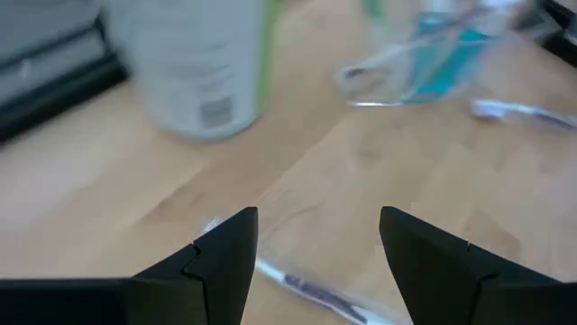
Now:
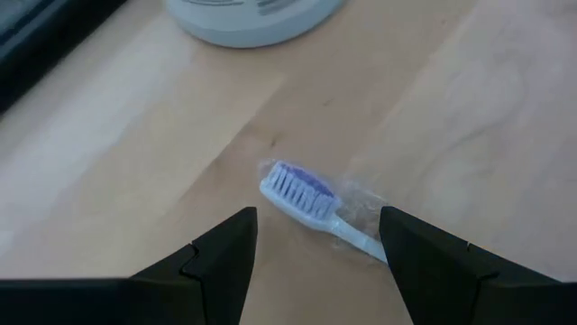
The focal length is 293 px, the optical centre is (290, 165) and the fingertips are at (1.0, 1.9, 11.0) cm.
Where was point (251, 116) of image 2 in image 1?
[185, 181]
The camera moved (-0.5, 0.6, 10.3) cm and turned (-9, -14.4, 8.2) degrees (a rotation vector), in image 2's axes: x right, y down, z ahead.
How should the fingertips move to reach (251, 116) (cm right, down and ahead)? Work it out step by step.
Match in image 1: (185, 181)
Lens distortion: small
Corrected for the turn = (185, 181) rotated by (9, 14.4, -8.2) degrees = (263, 144)
Disparity in y = 144 - 116 = 28 px
Pixels from centre = 144 - 165 = -21 px
Depth = (focal length · move down - pixels from centre · move ahead) / disparity = (293 · 0.6 - (-21) · 10.3) / 28 = (175.8 - (-216.3)) / 28 = 392.1 / 28 = 14.0 cm
Right of the camera = (x - centre x) · depth / focal length = (251 - 290) · 14.0 / 293 = -1.9 cm
Down from the camera = (y - centre y) · depth / focal length = (116 - 165) · 14.0 / 293 = -2.3 cm
Offset = (right, down, depth) - fingertips = (-1.9, -2.3, 14.0) - (1.0, 1.9, 11.0) = (-2.9, -4.2, 3.0) cm
Is that point where the fingertips would close? no
